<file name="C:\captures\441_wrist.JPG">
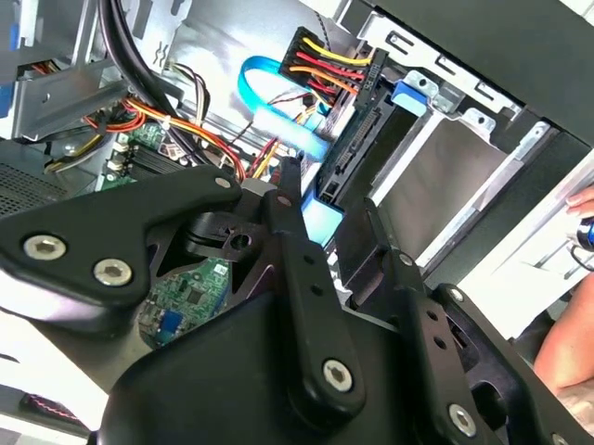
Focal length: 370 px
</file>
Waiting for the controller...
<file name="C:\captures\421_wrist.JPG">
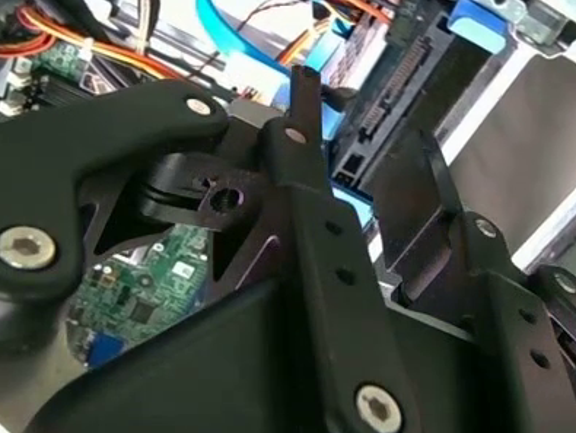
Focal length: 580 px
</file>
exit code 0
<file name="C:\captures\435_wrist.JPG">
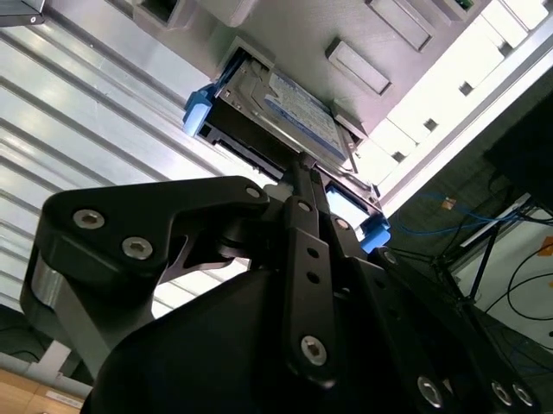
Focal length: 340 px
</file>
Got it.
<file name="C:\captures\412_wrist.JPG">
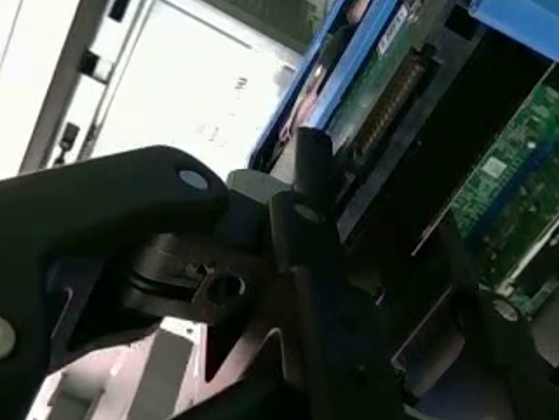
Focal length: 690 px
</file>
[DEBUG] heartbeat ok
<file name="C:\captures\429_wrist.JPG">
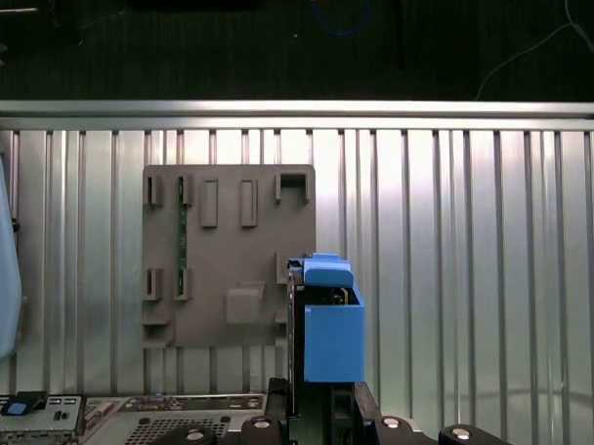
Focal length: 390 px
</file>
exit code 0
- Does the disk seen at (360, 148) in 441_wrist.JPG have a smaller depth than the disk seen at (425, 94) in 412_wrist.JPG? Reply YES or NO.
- NO
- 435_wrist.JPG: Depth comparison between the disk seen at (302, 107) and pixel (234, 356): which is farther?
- the disk seen at (302, 107)
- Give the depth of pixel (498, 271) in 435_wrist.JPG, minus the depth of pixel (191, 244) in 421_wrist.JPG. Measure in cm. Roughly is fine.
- 85 cm
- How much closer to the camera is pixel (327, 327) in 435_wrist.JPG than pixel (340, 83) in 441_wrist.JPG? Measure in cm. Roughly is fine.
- 9 cm
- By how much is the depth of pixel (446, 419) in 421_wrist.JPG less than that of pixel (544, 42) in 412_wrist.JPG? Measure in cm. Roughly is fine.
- 4 cm
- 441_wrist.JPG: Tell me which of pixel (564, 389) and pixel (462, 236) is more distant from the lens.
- pixel (564, 389)
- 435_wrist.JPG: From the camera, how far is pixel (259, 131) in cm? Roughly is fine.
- 16 cm
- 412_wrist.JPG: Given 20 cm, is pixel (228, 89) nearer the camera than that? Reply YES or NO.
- NO
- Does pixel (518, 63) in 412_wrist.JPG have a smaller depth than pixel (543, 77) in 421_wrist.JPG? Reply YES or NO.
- YES
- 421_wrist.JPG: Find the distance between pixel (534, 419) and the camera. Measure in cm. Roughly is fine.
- 8 cm
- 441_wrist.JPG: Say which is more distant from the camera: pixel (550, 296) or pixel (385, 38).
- pixel (550, 296)
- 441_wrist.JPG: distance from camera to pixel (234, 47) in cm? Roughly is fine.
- 31 cm
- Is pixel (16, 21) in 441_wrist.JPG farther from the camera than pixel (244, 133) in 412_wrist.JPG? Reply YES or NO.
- NO
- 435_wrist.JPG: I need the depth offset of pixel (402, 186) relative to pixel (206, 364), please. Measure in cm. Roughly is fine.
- 28 cm
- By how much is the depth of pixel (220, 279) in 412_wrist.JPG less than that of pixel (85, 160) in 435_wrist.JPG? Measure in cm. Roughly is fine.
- 23 cm
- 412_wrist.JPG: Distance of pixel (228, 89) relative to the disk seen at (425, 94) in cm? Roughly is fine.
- 19 cm
